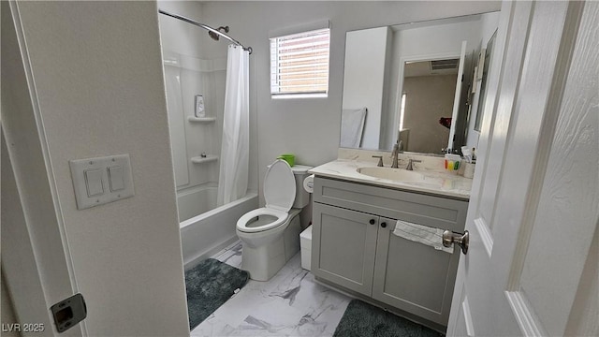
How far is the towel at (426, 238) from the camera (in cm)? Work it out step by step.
Endpoints: (393, 230), (453, 248)
Physical size ≈ 35.4 cm
Apparent size = √((453 - 393)² + (248 - 230)²) = 63 px
Focal length ≈ 250 px
Distance from the camera = focal length · physical size / apparent size = 250 · 35.4 / 63 = 140.5 cm
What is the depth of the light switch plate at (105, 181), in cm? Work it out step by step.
Endpoints: (72, 186), (132, 175)
Physical size ≈ 15.1 cm
Apparent size = √((132 - 72)² + (186 - 175)²) = 61 px
Distance from the camera = focal length · physical size / apparent size = 250 · 15.1 / 61 = 61.9 cm
